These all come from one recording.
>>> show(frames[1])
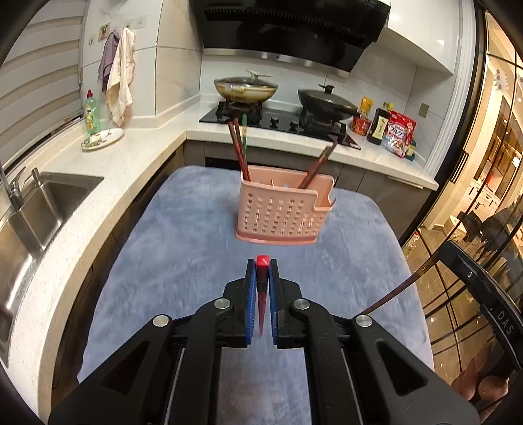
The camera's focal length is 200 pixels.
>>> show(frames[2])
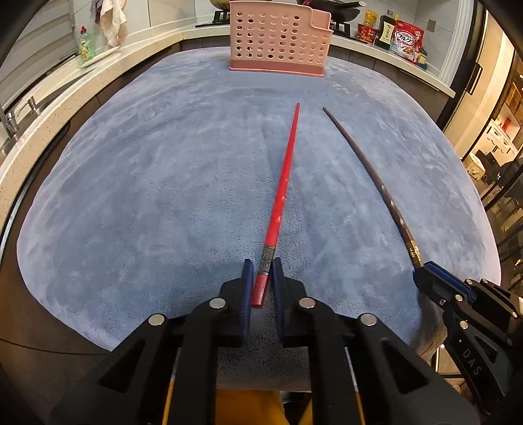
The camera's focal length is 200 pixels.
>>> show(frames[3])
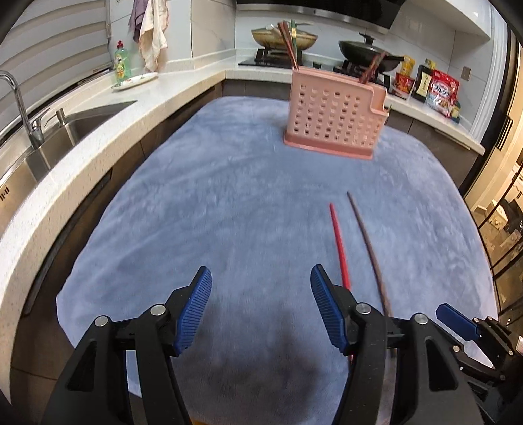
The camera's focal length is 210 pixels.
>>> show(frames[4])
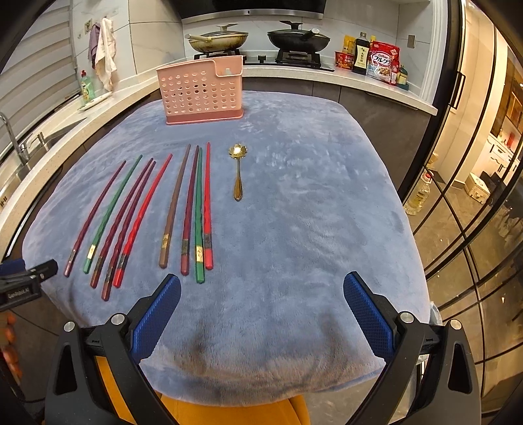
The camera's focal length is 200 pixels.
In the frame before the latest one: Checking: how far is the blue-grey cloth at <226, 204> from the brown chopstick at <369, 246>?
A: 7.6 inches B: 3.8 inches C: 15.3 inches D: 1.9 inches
A

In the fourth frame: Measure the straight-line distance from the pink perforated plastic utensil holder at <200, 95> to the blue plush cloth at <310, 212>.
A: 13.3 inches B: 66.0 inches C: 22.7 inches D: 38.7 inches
A

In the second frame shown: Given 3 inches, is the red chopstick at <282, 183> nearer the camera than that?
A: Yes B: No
B

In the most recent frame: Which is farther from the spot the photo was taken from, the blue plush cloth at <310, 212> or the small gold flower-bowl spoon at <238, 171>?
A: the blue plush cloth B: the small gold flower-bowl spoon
B

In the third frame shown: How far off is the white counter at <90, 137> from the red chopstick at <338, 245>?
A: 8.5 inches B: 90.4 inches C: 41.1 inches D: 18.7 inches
D

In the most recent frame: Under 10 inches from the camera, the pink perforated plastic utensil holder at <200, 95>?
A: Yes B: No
B

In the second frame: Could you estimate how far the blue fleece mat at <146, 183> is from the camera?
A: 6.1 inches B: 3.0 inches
A

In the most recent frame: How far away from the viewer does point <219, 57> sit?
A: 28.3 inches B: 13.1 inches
B

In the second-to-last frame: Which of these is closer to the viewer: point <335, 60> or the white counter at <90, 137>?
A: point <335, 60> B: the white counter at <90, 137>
B

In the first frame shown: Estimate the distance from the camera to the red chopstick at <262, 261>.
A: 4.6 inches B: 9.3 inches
A

